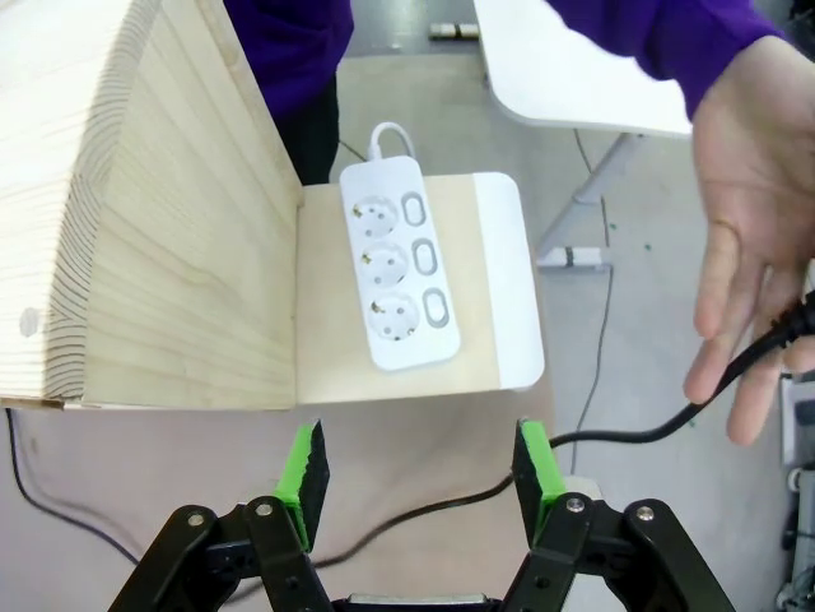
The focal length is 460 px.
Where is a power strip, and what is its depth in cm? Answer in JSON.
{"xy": [409, 315], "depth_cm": 34.5}
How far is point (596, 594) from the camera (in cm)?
114.9
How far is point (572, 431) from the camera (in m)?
1.304
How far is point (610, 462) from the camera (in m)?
1.280
